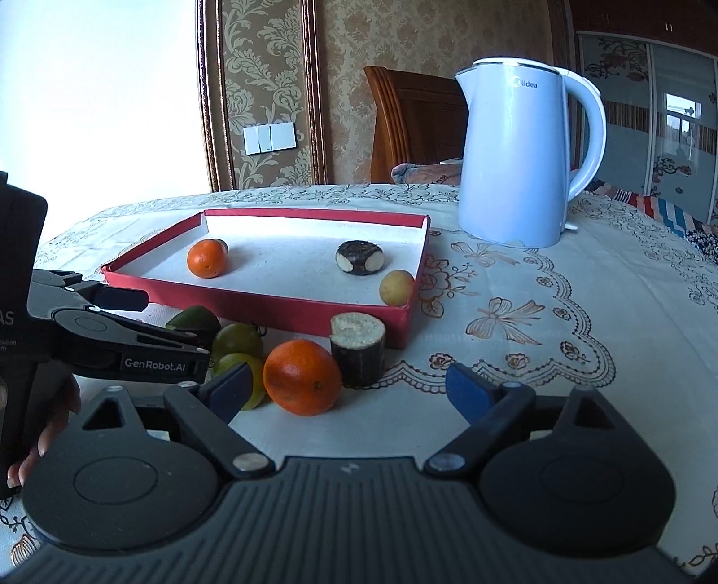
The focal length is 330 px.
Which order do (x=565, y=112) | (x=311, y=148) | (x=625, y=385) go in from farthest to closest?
(x=311, y=148), (x=565, y=112), (x=625, y=385)

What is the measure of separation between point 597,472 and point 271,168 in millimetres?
1119

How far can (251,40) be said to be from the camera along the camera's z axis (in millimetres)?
817

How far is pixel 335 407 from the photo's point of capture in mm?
183

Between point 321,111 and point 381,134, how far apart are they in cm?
25.3

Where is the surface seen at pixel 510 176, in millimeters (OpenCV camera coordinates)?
(190, -127, 347)

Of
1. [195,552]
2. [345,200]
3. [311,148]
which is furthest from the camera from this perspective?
[311,148]

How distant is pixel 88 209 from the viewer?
0.801 metres

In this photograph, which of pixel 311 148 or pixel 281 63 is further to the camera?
pixel 311 148

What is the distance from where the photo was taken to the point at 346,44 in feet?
3.409

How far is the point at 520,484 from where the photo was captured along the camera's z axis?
0.046 metres

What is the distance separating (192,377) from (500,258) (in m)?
0.314

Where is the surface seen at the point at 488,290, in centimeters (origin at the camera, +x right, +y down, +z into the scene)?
(12.6, 0.6, 28.3)

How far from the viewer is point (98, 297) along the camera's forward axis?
8.16 inches

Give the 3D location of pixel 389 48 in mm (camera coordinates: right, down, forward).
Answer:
(171, -986, 1141)

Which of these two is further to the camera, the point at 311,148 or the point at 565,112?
the point at 311,148

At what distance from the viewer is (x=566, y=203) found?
36.0 centimetres

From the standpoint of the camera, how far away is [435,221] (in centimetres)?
44.9

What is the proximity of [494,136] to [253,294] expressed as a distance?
321mm

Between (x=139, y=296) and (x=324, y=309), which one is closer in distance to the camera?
(x=324, y=309)

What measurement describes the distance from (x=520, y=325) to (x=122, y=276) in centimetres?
36.3

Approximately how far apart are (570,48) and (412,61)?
7.864ft

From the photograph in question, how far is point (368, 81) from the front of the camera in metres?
1.132
